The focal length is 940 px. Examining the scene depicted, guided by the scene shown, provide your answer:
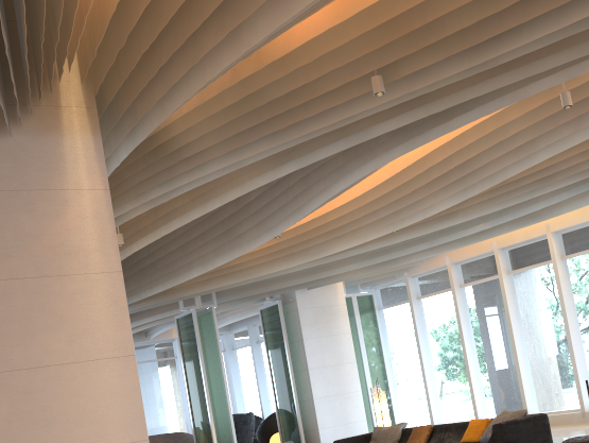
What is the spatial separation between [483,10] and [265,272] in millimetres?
10097

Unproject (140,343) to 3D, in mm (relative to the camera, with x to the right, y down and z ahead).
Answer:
(-4132, 3299, 25568)

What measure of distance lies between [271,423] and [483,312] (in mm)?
6843

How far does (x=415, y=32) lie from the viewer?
6.89 m

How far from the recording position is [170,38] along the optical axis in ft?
20.5

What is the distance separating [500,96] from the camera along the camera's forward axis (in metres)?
8.08

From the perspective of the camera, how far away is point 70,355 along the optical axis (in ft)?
22.0

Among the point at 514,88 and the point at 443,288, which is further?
the point at 443,288

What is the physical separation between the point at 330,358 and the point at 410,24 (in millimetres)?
13480

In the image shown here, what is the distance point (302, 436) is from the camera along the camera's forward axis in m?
19.0

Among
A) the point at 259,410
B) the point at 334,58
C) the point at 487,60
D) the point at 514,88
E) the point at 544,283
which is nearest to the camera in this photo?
the point at 487,60

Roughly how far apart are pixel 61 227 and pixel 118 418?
142 centimetres

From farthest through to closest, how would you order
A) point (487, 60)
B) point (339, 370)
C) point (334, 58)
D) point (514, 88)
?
point (339, 370)
point (514, 88)
point (334, 58)
point (487, 60)

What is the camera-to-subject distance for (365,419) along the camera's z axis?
19.6 metres

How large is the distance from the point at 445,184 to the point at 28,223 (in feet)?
21.0

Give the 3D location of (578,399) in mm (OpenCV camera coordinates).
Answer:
(5110, 3192, 16397)

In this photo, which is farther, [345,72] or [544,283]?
[544,283]

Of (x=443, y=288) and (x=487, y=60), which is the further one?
(x=443, y=288)

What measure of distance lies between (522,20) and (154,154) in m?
3.90

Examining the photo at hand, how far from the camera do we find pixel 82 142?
23.5ft

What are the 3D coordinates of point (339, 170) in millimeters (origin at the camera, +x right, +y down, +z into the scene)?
(482, -541, 10169)

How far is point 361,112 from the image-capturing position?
776 cm

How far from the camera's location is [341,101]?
7.56 metres
